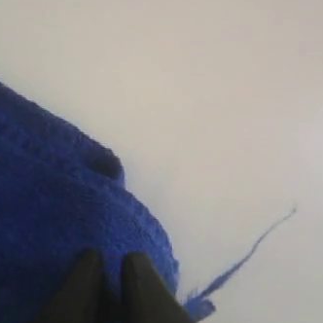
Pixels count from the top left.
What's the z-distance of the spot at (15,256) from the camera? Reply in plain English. Around 0.134 m.
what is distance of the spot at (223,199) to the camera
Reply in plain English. The spot at (223,199) sits about 0.168 m away.
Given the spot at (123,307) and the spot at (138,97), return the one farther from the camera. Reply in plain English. Farther: the spot at (138,97)
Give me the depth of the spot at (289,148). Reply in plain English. Roughly 0.176 m from the viewpoint.
